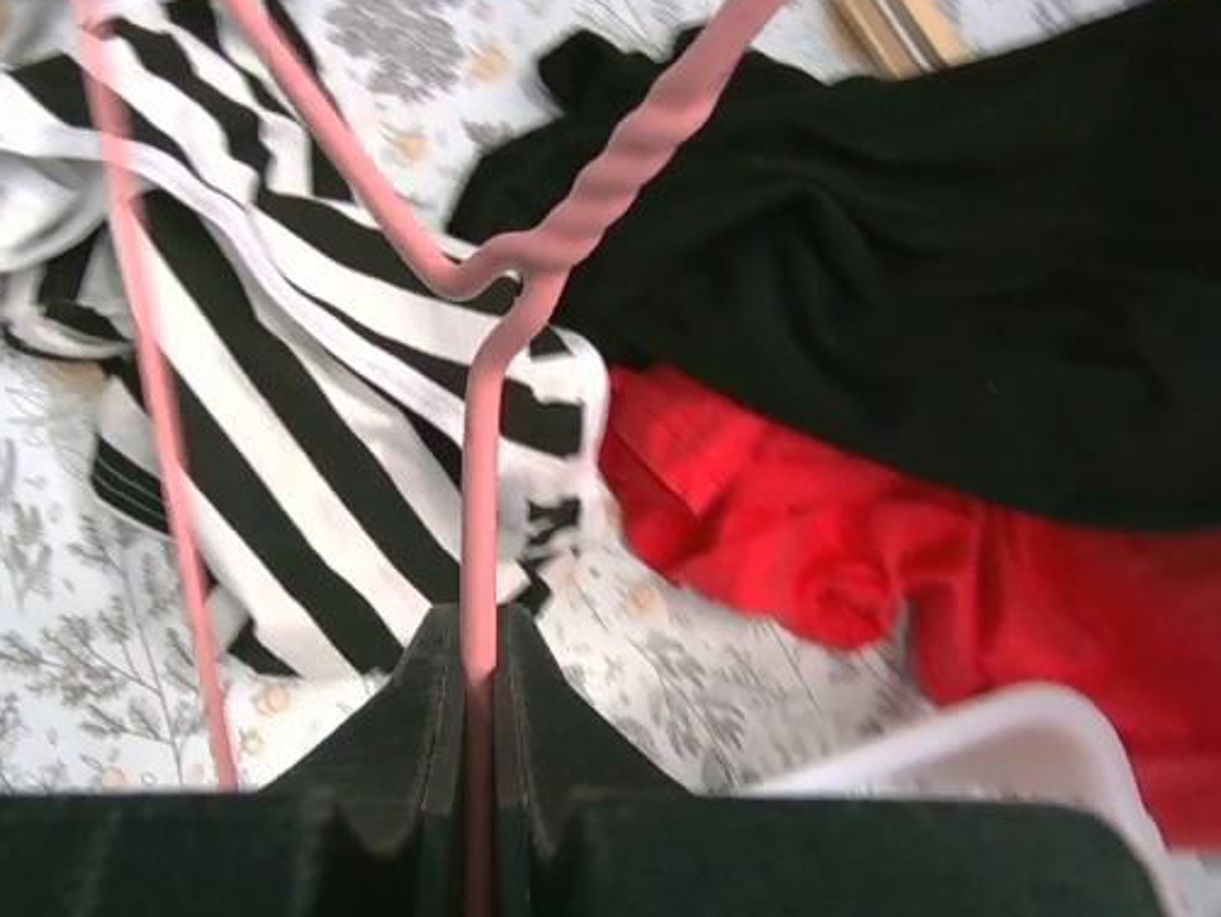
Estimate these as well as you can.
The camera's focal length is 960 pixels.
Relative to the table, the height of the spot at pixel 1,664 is 0.0 inches.
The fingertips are 10.1 inches off the table.
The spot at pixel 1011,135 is 4.1 inches above the table.
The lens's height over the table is 15.9 inches.
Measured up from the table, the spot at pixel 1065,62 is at 4.5 inches.
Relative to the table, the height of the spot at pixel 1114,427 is 6.1 inches.
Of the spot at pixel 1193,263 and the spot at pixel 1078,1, the spot at pixel 1078,1 is lower.
